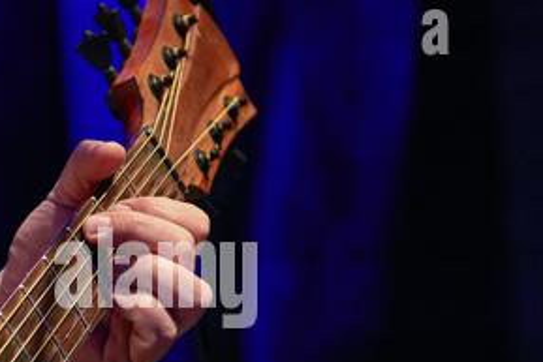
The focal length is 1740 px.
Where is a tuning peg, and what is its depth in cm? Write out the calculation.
Pixel: (98, 53)
Edge pixels: (85, 32), (113, 81)
Size in pixels = sqrt((113 - 85)^2 + (81 - 32)^2) = 56 px
True size: about 4.3 cm
Depth = focal length * true size / size in pixels = 1740 * 4.3 / 56 = 133.6 cm
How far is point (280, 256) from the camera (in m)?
1.616
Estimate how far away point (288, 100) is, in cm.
161.4
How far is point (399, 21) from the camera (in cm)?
161.6
